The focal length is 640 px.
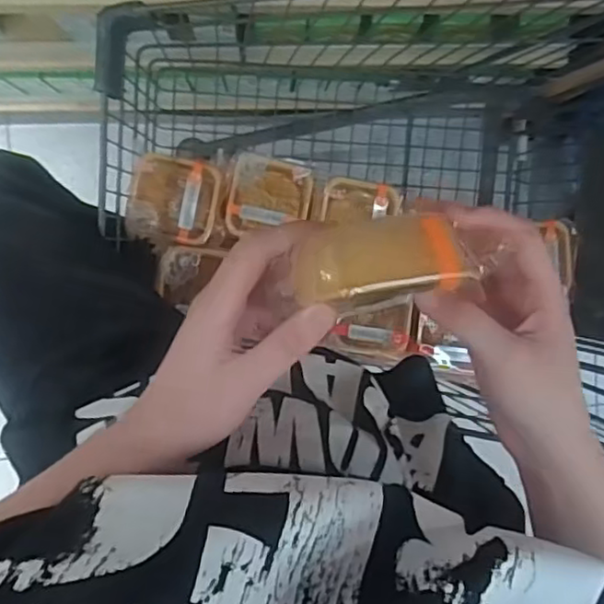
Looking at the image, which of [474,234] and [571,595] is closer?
[571,595]

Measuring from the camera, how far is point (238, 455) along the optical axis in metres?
0.367

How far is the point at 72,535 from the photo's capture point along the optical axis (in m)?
0.241

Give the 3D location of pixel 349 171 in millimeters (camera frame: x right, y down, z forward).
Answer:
(68, -186, 910)

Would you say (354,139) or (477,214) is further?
(354,139)

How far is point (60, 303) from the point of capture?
54.5 centimetres

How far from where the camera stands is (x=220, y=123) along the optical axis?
2.896 ft

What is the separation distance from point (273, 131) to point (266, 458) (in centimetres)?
62.3

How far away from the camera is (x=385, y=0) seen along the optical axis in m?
0.603

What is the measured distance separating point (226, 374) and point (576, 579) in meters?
0.180

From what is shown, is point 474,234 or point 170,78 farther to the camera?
point 170,78

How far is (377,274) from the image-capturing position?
29.5cm

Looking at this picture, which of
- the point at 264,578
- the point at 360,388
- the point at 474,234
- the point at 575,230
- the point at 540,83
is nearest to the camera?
the point at 264,578

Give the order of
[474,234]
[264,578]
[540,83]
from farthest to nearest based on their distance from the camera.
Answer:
1. [540,83]
2. [474,234]
3. [264,578]

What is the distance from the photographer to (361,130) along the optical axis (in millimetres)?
907

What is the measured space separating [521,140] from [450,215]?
26.45 inches

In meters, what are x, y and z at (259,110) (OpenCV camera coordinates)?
(-0.059, -0.264, 0.883)

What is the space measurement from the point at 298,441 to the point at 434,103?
0.676 m

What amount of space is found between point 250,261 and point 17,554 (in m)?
0.159

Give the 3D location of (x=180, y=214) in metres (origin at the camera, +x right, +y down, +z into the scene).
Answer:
(-0.132, -0.095, 0.698)

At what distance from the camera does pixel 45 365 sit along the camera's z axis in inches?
20.50

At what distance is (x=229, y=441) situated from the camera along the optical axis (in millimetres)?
372

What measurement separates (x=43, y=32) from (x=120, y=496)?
2.695 feet
